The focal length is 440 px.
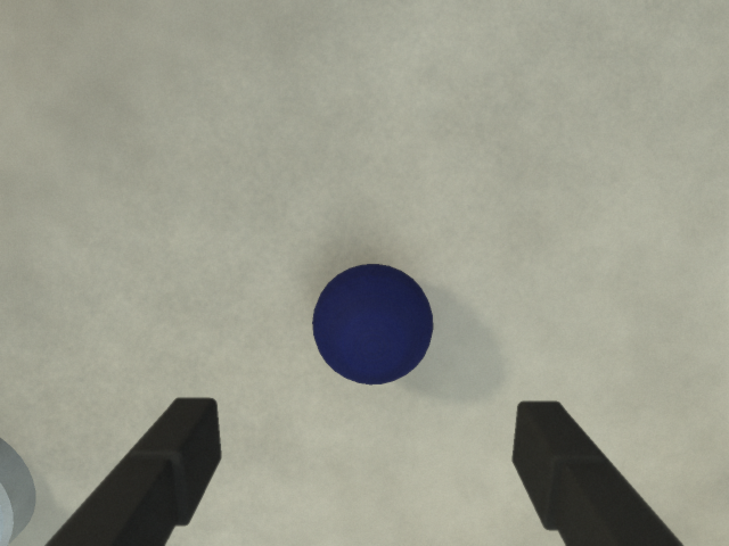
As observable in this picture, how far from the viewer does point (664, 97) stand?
204mm

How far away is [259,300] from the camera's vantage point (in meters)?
0.231

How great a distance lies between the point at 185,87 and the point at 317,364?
15.3cm

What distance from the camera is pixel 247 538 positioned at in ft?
0.878

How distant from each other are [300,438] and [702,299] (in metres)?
0.227

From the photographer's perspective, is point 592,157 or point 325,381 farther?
point 325,381

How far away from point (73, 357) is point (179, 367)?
58mm

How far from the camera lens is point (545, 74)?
7.97 inches

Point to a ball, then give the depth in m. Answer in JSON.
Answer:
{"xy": [373, 324], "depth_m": 0.176}

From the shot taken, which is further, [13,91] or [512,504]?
[512,504]

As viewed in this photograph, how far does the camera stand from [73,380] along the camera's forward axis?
24.4 centimetres

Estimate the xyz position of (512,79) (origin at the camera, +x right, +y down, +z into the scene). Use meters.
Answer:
(0.068, -0.090, 0.203)

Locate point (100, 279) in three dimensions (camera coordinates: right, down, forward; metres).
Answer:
(-0.138, 0.003, 0.230)

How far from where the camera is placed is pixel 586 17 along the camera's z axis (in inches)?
7.74

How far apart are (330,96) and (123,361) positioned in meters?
0.179

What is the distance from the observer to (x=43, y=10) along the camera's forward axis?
19.9 centimetres

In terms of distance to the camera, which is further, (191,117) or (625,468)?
(625,468)

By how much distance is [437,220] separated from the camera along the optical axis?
0.719ft
